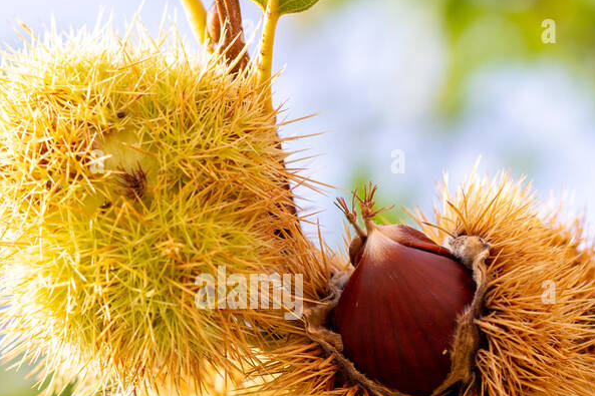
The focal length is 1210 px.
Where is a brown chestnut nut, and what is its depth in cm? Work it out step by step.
Position in the image: (401, 308)
Edges: (399, 224), (404, 393)
Size in pixels = √((404 − 399)² + (393 − 224)²) = 169 px
Physical size ≈ 2.7 cm
Distance from the camera = focal length × physical size ÷ size in pixels = 1210 × 2.7 ÷ 169 = 19.3 cm
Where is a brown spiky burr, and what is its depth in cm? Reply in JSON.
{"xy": [461, 343], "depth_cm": 19.2}
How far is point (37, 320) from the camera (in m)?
0.19
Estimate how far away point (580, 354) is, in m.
0.20
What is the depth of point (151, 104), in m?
0.18
